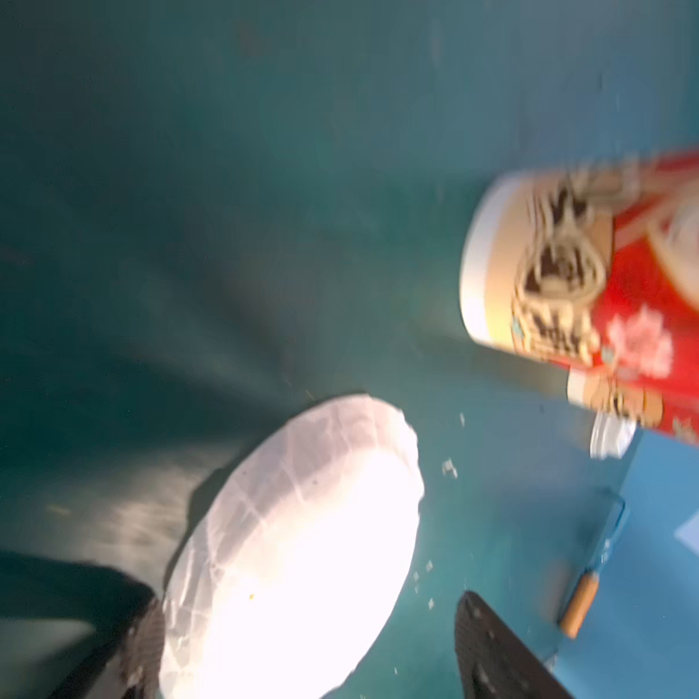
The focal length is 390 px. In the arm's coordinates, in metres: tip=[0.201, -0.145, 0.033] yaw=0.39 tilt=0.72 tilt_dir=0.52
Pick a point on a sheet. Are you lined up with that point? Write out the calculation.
Sheet: pixel (295, 544)
Where the gripper would land if it went straight down: (269, 557)
Error right in the picture ≈ 0.008 m
Error up in the picture ≈ -0.001 m
Picture right, in the arm's axes = (cos(yaw), sin(yaw)) = (cos(0.39), sin(0.39)) = (0.925, 0.380)
Picture up, in the arm's axes = (-sin(yaw), cos(yaw)) = (-0.380, 0.925)
Move = error right × picture right + error up × picture up = 0.008 × (0.925, 0.380) + (-0.001) × (-0.380, 0.925) = (0.008, 0.002) m
Target = tip + move = (0.201, -0.145) + (0.008, 0.002) = (0.209, -0.143) m
Distance to move = √(0.008² + 0.002²) = 0.008 m
Lined up (within 0.02 m)? 0.008 < 0.02, so yes
